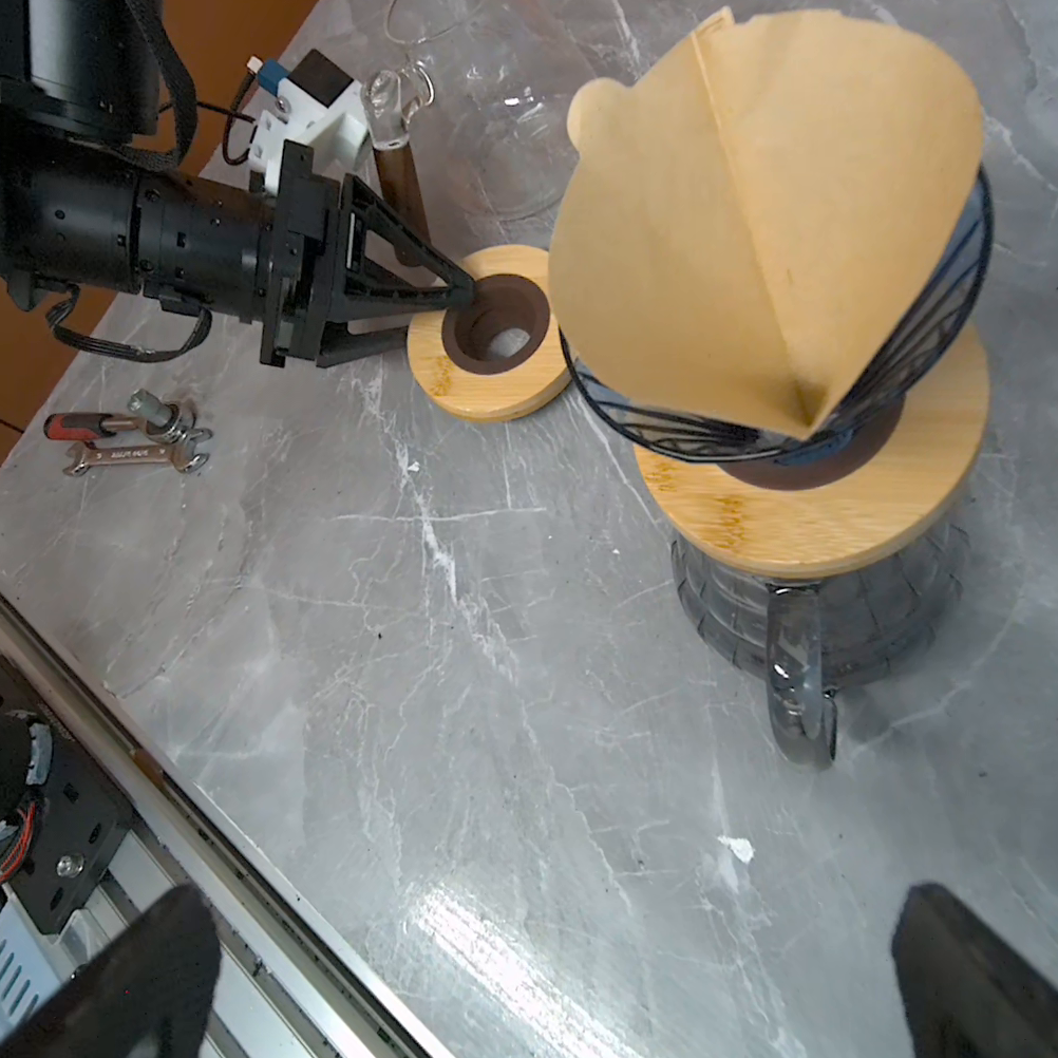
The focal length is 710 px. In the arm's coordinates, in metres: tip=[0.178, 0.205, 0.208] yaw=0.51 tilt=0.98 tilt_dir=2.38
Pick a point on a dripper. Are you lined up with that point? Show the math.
Dripper: pixel (950, 331)
Going straight down, the gripper lands at: (776, 897)
Error right in the picture ≈ 0.069 m
Error up in the picture ≈ 0.091 m
Picture right, in the arm's axes = (cos(yaw), sin(yaw)) = (cos(0.51), sin(0.51)) = (0.873, 0.488)
Picture up, in the arm's axes = (-sin(yaw), cos(yaw)) = (-0.488, 0.873)
Move = error right * picture right + error up * picture up = 0.069 * (0.873, 0.488) + 0.091 * (-0.488, 0.873) = (0.016, 0.113) m
Goal = tip + move = (0.178, 0.205) + (0.016, 0.113) = (0.194, 0.318) m
Distance to move = sqrt(0.016^2 + 0.113^2) = 0.114 m
Lined up (within 0.02 m)? 0.114 >= 0.02, so no
